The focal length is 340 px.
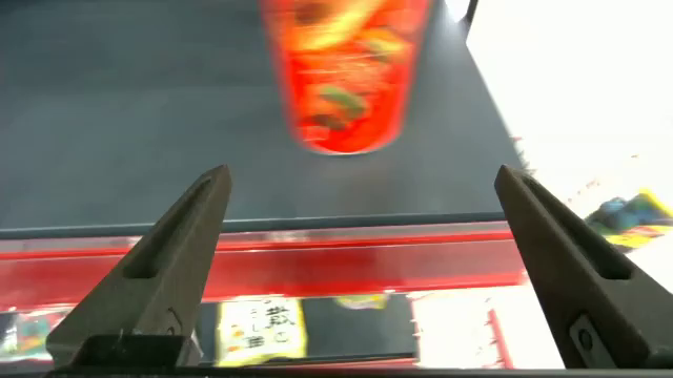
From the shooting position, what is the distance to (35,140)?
206mm

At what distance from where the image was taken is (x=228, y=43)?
26.9 cm

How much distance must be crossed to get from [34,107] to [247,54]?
0.476ft

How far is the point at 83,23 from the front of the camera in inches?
11.26

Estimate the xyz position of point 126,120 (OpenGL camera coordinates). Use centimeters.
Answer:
(-13.3, 4.3, -21.8)

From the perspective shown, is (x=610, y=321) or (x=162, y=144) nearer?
(x=610, y=321)

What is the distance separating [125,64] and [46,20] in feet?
0.36

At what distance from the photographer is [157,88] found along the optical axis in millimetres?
237

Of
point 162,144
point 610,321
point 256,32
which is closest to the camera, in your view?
point 610,321

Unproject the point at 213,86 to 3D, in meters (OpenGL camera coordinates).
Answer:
(-0.085, 0.071, -0.239)

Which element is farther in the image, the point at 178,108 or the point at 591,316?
the point at 178,108

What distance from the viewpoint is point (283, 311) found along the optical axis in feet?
1.54

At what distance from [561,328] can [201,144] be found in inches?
7.69

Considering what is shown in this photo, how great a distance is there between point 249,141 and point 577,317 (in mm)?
181

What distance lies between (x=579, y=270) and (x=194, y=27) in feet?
1.01

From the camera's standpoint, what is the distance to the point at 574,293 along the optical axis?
0.270ft

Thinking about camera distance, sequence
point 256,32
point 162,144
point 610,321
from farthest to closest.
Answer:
point 256,32
point 162,144
point 610,321

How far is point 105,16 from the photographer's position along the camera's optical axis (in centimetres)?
29.3

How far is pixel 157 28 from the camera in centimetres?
28.0

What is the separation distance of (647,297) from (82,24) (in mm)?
385

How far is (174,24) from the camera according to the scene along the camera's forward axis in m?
0.28

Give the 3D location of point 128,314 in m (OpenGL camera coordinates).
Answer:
(-0.041, -0.025, -0.068)
